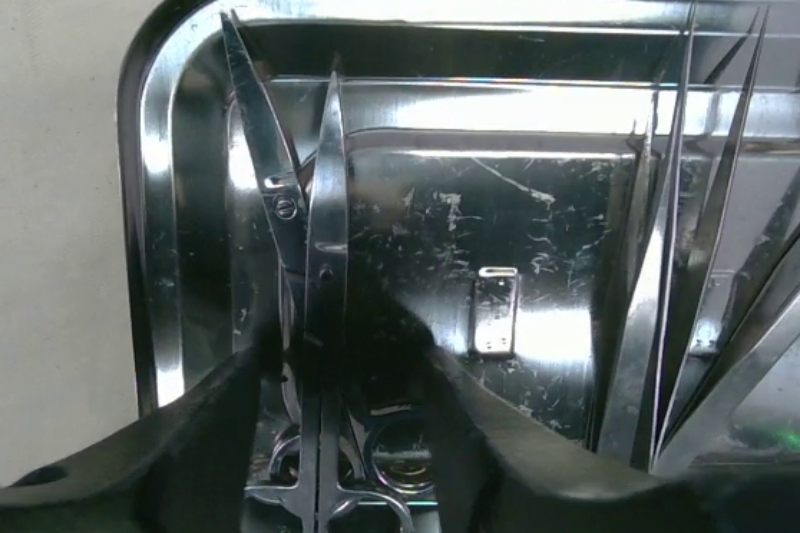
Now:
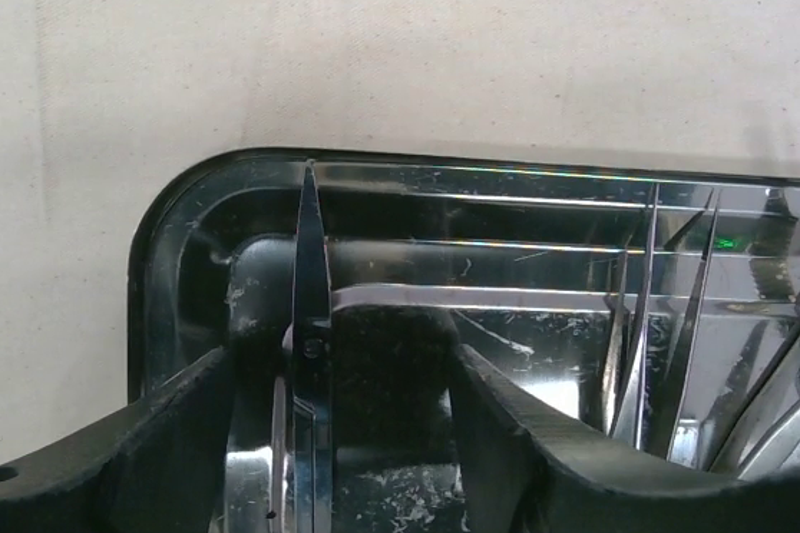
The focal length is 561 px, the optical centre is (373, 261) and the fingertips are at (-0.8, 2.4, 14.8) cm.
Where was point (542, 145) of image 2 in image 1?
out of view
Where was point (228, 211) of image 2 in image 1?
[221, 51]
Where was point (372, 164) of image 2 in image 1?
out of view
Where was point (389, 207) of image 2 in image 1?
[395, 39]
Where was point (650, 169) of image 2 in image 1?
out of view
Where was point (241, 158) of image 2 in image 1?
out of view
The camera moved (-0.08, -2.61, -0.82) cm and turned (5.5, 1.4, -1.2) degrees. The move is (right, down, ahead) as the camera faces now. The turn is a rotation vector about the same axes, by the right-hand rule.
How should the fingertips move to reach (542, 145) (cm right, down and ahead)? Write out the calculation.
Same point in image 1: out of view, so can't triangulate
Depth ≈ 14.8 cm
Right of the camera = (x − centre x) × depth ÷ focal length = (542 − 373) × 14.8 ÷ 561 = 4.5 cm
Down from the camera = (y − centre y) × depth ÷ focal length = (145 − 261) × 14.8 ÷ 561 = -3.1 cm
From the fingertips = (right, down, depth) − fingertips = (4.5, -3.1, 14.8) − (-0.8, 2.4, 14.8) = (5.3, -5.5, 0.0) cm
Would the fingertips close on that exact spot? no
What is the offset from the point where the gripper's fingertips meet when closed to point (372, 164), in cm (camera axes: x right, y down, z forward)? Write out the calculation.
Same point in image 1: out of view, so can't triangulate
Depth ≈ 13.7 cm
Right of the camera = (x − centre x) × depth ÷ focal length = (372 − 373) × 13.7 ÷ 561 = 0.0 cm
Down from the camera = (y − centre y) × depth ÷ focal length = (164 − 261) × 13.7 ÷ 561 = -2.4 cm
From the fingertips = (right, down, depth) − fingertips = (0.0, -2.4, 13.7) − (-0.8, 2.4, 14.8) = (0.8, -4.8, -1.1) cm
Would the fingertips close on that exact spot? no
